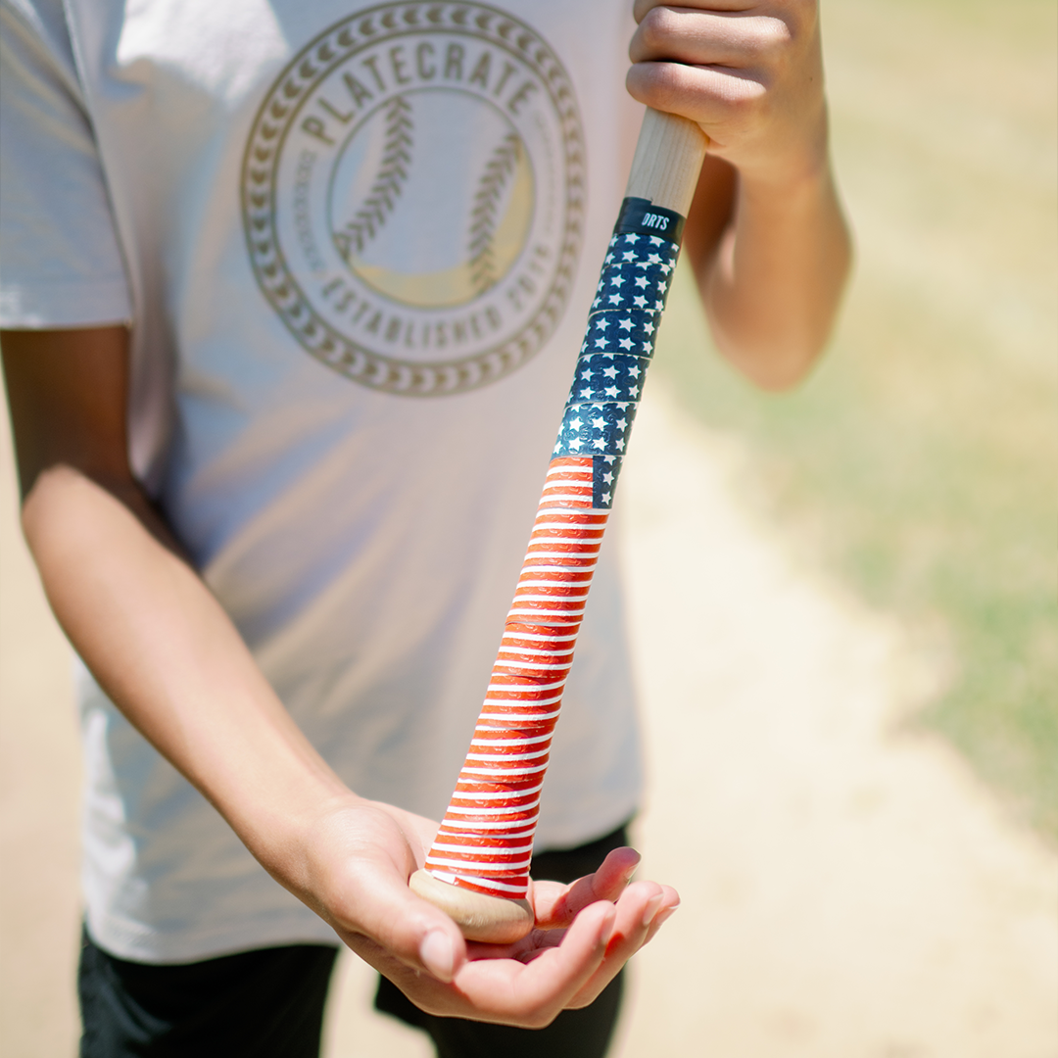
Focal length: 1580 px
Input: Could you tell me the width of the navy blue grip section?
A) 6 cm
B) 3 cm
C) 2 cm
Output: B
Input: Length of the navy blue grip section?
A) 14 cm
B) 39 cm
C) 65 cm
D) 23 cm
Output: A
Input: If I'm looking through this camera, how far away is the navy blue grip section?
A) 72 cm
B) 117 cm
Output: A
